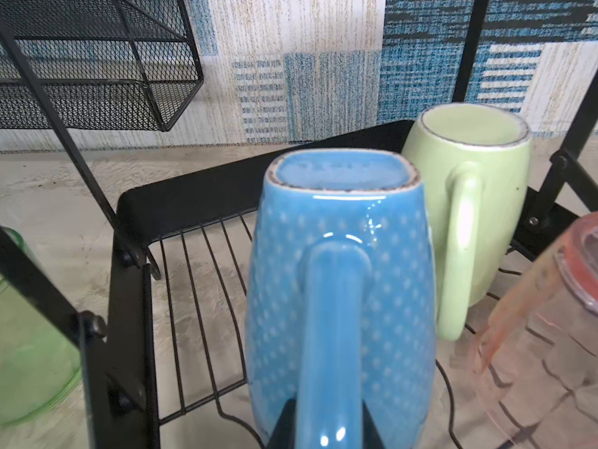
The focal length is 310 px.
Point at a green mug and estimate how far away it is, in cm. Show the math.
Location: (469, 143)
Edges: (448, 340), (470, 103)
Apparent size = √((470 - 448)² + (340 - 103)²) = 238 px
True size ≈ 12.7 cm
Distance from the camera = focal length × true size / apparent size = 310 × 12.7 / 238 = 16.5 cm
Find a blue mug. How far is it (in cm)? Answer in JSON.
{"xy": [342, 267], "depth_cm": 8.0}
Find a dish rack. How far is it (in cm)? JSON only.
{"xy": [166, 211], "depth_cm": 25.7}
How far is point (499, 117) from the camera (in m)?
0.17
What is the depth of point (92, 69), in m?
0.38
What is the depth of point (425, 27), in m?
0.38
